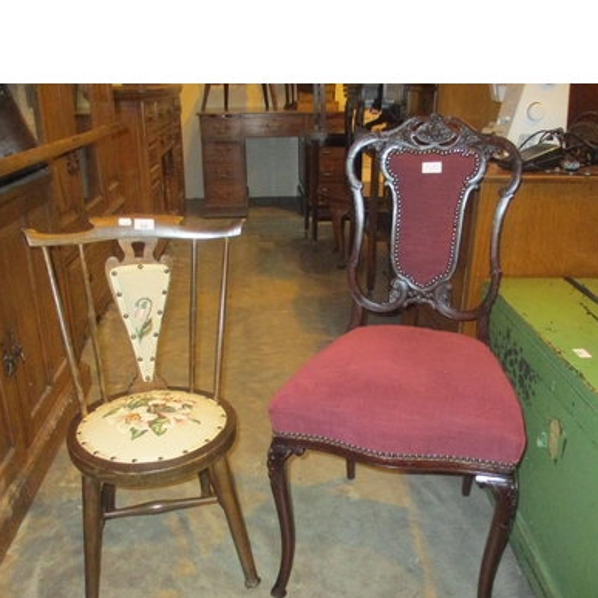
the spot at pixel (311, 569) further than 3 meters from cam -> No
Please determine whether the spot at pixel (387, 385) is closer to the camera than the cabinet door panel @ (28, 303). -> Yes
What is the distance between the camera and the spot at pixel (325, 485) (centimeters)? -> Roughly 218.4 centimeters.
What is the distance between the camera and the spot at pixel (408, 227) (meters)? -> The depth is 1.946 meters.
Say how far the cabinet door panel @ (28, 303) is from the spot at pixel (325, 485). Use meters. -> About 0.840 meters, straight-line.
